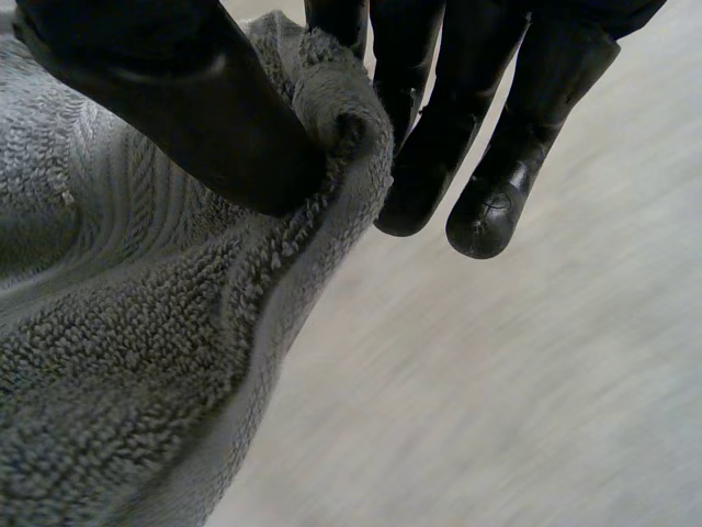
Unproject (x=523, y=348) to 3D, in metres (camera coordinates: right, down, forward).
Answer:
(0.216, 0.108, 0.527)

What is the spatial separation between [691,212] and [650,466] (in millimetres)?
309

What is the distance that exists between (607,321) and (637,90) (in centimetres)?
30.4

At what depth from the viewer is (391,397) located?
534 millimetres

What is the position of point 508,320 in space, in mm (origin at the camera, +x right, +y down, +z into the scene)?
(199, 74, 534)

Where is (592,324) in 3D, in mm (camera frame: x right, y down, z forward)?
(299, 79, 523)

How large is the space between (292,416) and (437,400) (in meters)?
0.181

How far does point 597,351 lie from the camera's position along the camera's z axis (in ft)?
1.699

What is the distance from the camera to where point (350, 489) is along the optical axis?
52.3cm

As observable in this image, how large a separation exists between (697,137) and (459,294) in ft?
1.194

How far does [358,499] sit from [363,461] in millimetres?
44

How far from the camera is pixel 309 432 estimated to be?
0.538m

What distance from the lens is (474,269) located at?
1.791ft

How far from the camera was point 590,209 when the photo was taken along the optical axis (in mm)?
543

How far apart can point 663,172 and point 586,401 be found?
30.3 centimetres

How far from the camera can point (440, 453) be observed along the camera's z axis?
51.9cm

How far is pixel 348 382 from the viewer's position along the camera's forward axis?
0.542 m

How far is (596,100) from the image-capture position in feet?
1.841
